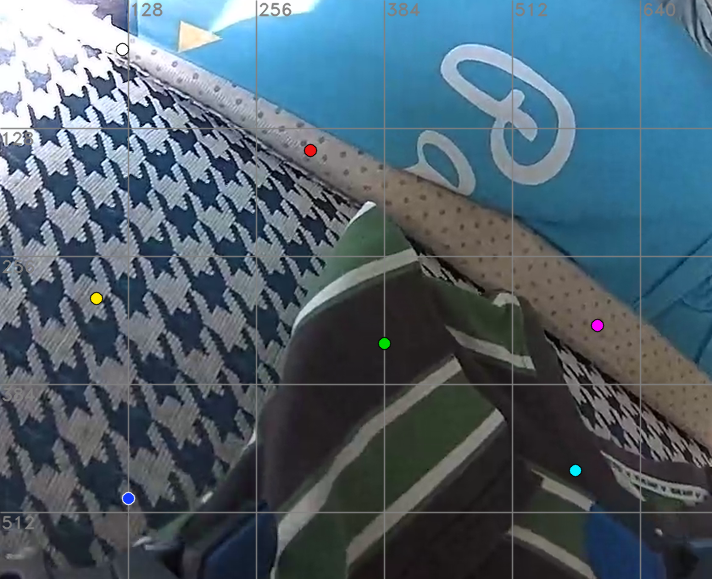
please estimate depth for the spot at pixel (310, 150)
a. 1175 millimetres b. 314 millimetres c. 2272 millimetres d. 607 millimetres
b. 314 millimetres

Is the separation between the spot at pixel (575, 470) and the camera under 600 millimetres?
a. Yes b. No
a. Yes

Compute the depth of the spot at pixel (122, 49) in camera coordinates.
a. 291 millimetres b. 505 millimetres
a. 291 millimetres

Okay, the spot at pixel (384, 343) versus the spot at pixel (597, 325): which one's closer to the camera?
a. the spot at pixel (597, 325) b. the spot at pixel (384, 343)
b. the spot at pixel (384, 343)

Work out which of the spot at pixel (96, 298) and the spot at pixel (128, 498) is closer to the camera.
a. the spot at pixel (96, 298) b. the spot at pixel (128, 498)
b. the spot at pixel (128, 498)

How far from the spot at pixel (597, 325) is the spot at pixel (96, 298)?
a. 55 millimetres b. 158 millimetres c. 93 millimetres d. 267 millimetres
d. 267 millimetres

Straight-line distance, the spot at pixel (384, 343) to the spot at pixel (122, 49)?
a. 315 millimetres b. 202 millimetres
b. 202 millimetres

